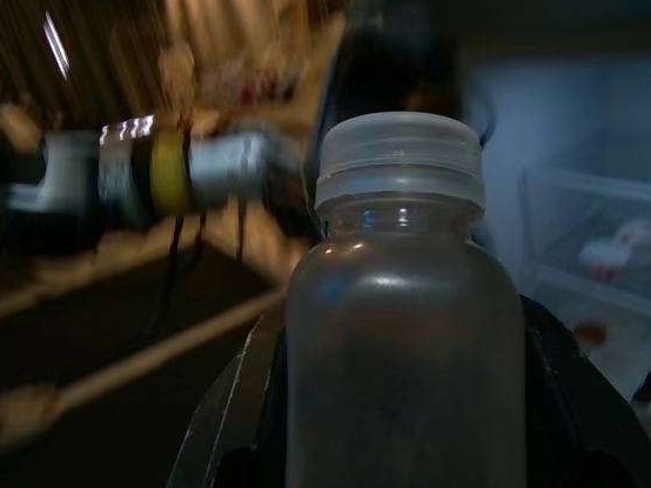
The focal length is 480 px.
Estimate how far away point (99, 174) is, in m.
0.323
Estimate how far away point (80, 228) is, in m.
0.319
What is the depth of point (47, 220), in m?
0.309
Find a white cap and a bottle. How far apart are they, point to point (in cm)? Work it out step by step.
White cap: at (390, 152), depth ≈ 7.7 cm
Bottle: at (405, 326), depth ≈ 7.0 cm
Difference in the image plane ≈ 2.7 cm
Depth difference = 7.7 - 7.0 = 0.7 cm
Distance = √(difference in the image plane² + depth difference²) = √(2.7² + 0.7²) = 2.8 cm
